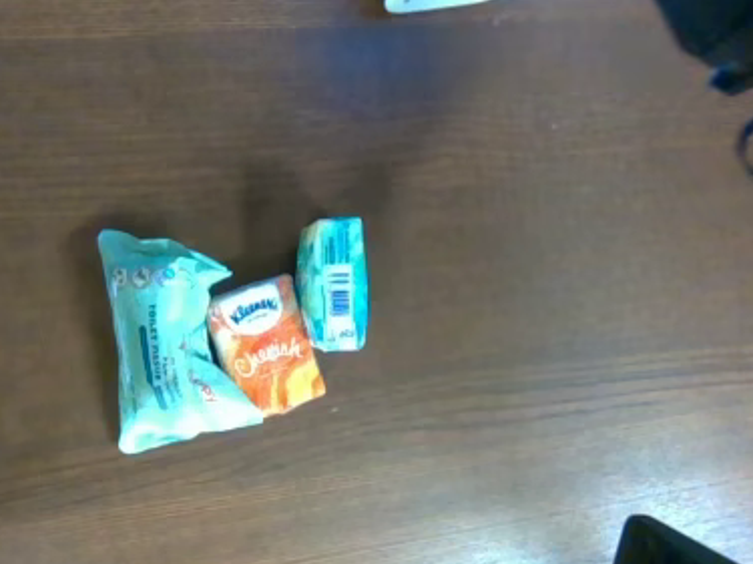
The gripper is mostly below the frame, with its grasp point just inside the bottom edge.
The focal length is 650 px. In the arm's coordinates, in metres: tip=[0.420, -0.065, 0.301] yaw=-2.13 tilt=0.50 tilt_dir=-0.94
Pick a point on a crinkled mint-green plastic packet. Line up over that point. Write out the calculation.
Crinkled mint-green plastic packet: at (185, 402)
Where the gripper would land: (197, 389)
Gap right in the image ≈ -0.006 m
Gap up in the image ≈ -0.007 m
Image right, in the arm's axes = (cos(yaw), sin(yaw)) = (cos(-2.13), sin(-2.13)) = (-0.531, -0.848)
Image up, in the arm's axes = (-sin(yaw), cos(yaw)) = (0.848, -0.531)
Move = gap right * image right + gap up * image up = -0.006 * (-0.531, -0.848) + (-0.007) * (0.848, -0.531) = (-0.003, 0.009) m
Target = tip + move = (0.420, -0.065) + (-0.003, 0.009) = (0.417, -0.056) m
Length of the move = sqrt((-0.003)^2 + 0.009^2) = 0.009 m
Lined up before moving (within 0.02 m)? 0.009 < 0.02, so yes
